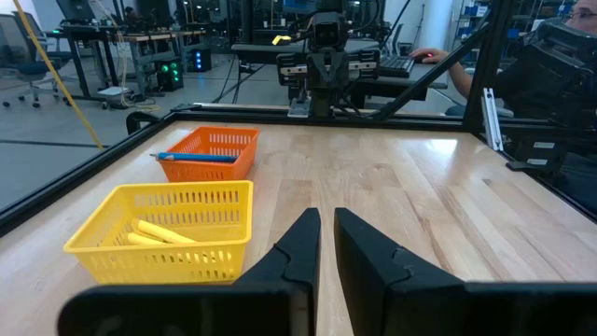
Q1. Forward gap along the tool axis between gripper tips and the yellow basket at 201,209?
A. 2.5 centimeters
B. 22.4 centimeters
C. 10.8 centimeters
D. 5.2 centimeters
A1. B.

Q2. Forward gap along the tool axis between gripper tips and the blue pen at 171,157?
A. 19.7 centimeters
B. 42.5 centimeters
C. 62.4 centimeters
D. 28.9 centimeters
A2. D.

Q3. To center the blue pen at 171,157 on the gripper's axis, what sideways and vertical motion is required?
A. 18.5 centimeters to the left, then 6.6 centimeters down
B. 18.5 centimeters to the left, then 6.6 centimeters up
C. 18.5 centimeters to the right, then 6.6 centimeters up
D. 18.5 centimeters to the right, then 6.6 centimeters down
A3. A.

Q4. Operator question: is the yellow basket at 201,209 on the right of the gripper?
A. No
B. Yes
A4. A.

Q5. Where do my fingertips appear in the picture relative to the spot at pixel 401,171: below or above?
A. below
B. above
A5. A.

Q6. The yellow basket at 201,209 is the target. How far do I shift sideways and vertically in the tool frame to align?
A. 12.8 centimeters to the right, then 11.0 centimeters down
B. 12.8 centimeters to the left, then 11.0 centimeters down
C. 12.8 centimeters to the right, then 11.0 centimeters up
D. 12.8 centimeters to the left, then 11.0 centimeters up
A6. B.

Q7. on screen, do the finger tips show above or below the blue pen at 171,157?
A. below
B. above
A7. A.

